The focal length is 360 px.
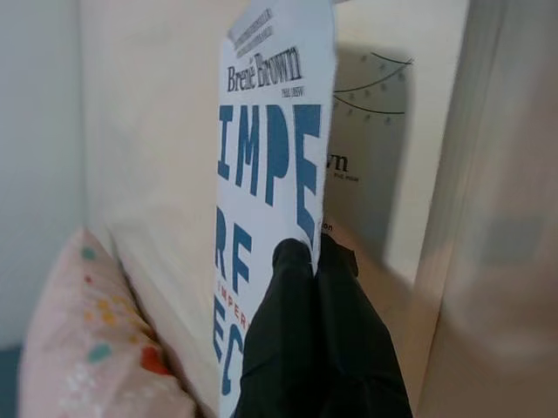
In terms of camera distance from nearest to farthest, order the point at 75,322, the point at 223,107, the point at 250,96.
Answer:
1. the point at 250,96
2. the point at 223,107
3. the point at 75,322

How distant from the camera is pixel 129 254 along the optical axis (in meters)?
0.488

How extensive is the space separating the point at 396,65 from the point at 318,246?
0.061 m

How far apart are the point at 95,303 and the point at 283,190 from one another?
1.520 feet

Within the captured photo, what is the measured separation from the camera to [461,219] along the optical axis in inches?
4.00

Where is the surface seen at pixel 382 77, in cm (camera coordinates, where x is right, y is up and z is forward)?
(3.1, 4.1, 11.1)

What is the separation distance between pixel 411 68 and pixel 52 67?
38.11 inches

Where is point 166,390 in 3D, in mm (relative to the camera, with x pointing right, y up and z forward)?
(-115, -183, 354)

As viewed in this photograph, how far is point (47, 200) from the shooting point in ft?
2.720

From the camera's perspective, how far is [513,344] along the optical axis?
0.104 meters

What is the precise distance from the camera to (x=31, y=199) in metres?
0.818

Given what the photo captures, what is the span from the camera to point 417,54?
0.100 metres

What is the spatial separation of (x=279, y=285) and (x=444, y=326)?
6.2 cm

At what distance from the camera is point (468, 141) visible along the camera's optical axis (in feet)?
0.319

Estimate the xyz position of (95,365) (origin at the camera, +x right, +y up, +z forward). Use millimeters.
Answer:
(-195, -165, 369)

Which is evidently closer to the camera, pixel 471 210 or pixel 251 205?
pixel 471 210

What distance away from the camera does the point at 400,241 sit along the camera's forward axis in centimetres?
11.2

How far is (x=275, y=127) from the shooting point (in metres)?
0.118

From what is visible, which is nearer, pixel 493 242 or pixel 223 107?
pixel 493 242

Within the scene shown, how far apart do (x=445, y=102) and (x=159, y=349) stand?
426 mm

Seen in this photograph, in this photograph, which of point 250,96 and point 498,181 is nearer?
point 498,181

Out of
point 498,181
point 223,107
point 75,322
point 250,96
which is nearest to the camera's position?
point 498,181
